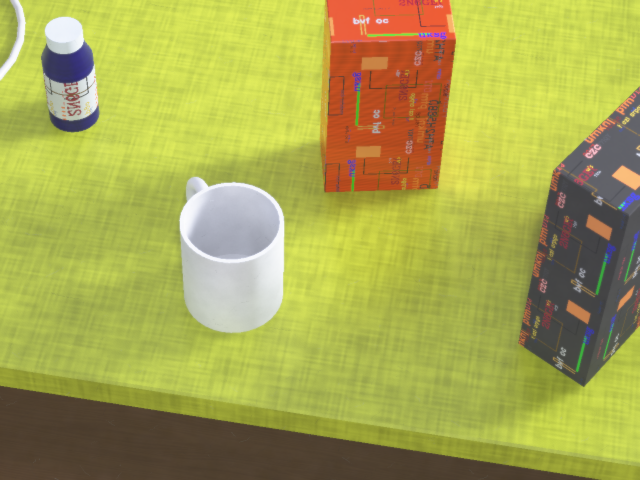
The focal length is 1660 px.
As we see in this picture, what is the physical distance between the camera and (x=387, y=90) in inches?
50.93

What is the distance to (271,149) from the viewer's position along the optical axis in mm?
1413

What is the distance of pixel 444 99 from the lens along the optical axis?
130.6 centimetres

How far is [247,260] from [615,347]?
0.29 metres

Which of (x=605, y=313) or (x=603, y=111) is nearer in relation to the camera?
(x=605, y=313)

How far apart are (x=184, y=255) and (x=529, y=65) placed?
1.337ft

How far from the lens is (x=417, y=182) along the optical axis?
4.531 ft

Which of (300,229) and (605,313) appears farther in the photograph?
(300,229)

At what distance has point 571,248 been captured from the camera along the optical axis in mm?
1172

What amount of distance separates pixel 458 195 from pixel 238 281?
23.8 cm

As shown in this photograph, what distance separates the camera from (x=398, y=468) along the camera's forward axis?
205.3cm

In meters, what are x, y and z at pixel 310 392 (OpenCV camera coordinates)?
(-0.007, 0.116, 1.258)

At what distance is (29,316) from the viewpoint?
1296 millimetres

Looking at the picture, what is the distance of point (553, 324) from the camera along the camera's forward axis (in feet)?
4.08

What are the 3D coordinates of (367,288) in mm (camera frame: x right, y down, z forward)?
(38, 39, 1322)

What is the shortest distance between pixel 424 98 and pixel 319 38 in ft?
0.74

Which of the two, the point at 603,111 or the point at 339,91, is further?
the point at 603,111
